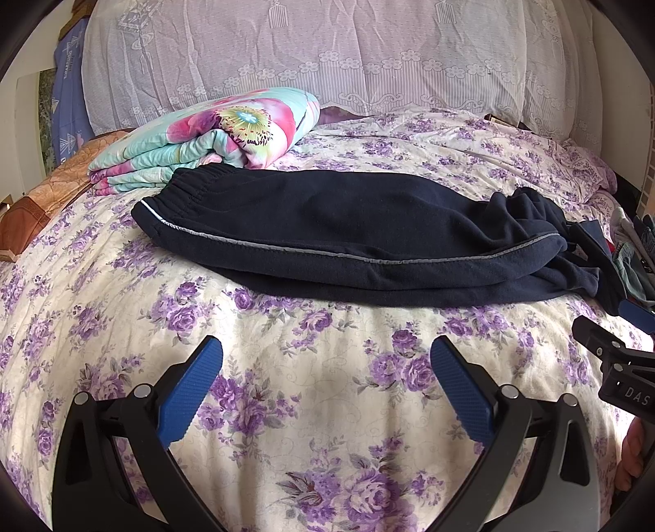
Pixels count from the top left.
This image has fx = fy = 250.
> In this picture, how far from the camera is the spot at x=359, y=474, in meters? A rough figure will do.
0.09 m
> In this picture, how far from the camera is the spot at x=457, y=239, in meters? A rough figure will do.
0.20 m
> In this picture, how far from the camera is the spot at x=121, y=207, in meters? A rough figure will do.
0.28 m
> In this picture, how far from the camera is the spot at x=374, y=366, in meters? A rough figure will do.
0.14 m
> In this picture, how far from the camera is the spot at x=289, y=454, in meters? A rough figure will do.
0.10 m
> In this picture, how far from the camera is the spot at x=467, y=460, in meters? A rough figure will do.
0.09 m
